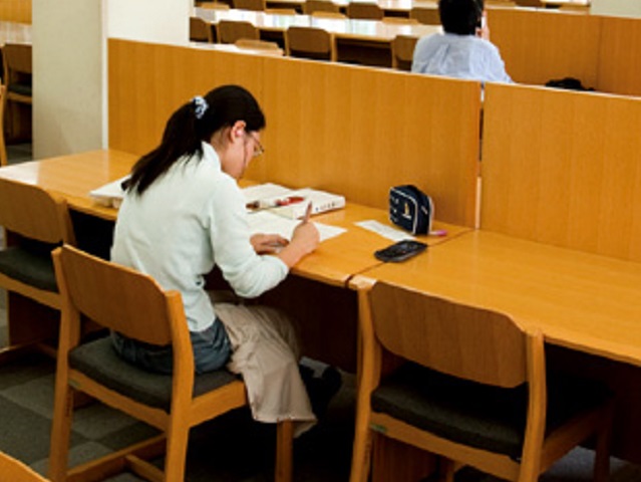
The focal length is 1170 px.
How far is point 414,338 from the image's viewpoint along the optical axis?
2.53m

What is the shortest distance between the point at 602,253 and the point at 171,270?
44.4 inches

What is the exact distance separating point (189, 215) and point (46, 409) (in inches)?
45.8

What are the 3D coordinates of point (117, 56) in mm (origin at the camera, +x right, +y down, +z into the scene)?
(-738, -670, 4250)

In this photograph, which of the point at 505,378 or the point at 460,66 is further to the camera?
the point at 460,66

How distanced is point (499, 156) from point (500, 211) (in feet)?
0.51

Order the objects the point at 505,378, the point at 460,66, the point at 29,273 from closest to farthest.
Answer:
the point at 505,378 < the point at 29,273 < the point at 460,66

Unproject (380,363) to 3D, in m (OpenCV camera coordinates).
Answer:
(0.14, 0.28, 2.71)

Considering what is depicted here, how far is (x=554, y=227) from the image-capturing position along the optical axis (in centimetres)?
313

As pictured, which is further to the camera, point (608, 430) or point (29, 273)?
point (29, 273)

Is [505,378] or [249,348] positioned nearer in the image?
[505,378]

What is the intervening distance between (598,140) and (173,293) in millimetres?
1181

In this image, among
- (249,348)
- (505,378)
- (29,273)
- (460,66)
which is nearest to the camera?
(505,378)

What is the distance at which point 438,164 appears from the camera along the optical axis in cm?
330

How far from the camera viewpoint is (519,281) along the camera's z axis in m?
2.83

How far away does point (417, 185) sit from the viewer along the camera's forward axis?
3.37m

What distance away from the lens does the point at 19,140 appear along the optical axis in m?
7.42

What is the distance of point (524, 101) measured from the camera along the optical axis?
3.10 metres

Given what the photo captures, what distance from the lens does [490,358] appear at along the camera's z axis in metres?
2.42

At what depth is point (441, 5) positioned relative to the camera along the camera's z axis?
4.92m

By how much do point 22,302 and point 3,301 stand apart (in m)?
0.60

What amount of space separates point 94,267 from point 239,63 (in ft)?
4.28

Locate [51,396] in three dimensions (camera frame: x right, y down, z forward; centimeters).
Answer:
(-86, 50, 373)
